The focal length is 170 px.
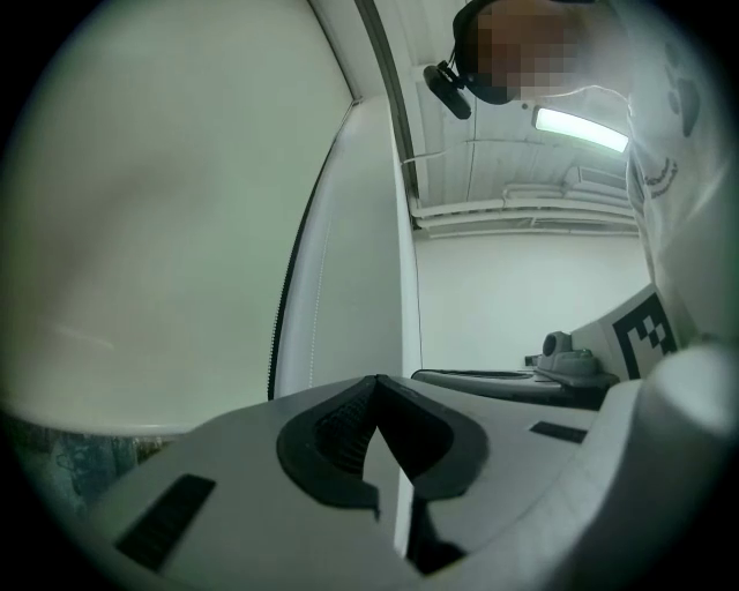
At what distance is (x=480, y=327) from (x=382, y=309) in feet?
5.358

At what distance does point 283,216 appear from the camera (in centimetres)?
29.1

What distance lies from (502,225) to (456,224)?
0.555 metres

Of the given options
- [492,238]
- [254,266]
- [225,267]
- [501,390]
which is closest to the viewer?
[501,390]

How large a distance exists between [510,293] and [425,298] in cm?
89.6

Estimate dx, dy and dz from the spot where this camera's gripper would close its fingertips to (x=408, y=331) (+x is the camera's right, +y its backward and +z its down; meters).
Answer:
(0.045, -0.133, 0.000)

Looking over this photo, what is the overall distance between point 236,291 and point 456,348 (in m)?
1.696

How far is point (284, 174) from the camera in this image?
0.935 feet

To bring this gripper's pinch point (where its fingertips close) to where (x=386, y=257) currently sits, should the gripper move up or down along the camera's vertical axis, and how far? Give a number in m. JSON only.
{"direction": "up", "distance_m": 0.114}

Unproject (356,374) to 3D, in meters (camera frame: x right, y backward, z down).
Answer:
(-0.021, -0.234, 0.114)

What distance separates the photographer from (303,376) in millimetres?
260

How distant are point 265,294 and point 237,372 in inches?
4.73

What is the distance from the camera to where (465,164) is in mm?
1339

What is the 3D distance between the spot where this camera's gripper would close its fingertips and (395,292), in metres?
0.161

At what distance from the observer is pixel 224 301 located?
7.11 inches

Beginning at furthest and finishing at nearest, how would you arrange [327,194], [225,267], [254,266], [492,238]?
[492,238], [327,194], [254,266], [225,267]

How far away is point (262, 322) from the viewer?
0.240m

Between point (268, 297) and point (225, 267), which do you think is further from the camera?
point (268, 297)

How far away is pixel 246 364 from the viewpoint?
7.95 inches

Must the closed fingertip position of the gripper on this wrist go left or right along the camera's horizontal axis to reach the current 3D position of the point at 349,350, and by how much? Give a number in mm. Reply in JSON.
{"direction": "left", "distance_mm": 41}

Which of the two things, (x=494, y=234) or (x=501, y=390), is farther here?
(x=494, y=234)

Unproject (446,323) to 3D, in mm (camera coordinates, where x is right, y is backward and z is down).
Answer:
(724, -1597, 286)

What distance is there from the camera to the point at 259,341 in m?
0.229

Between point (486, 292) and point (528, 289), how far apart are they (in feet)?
1.553

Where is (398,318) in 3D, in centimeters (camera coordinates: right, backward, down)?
(3.9, -24.3, 3.4)

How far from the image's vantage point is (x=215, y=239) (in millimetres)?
168

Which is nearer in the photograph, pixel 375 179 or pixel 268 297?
pixel 268 297
